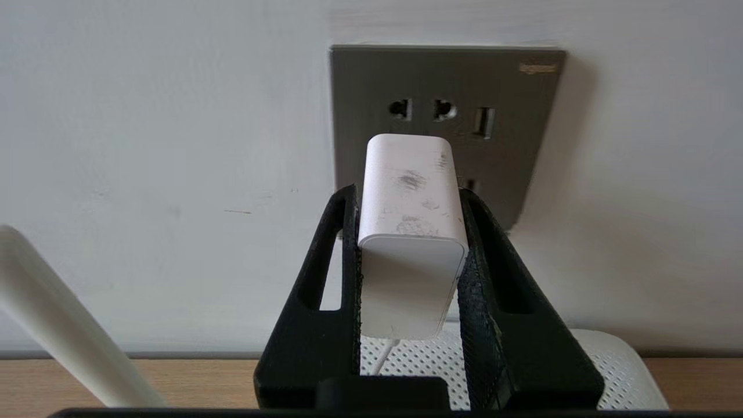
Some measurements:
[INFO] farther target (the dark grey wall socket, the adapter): The dark grey wall socket.
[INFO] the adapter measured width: 2.7 cm.
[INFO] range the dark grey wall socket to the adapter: 7.3 cm.
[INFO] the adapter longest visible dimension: 6.7 cm.
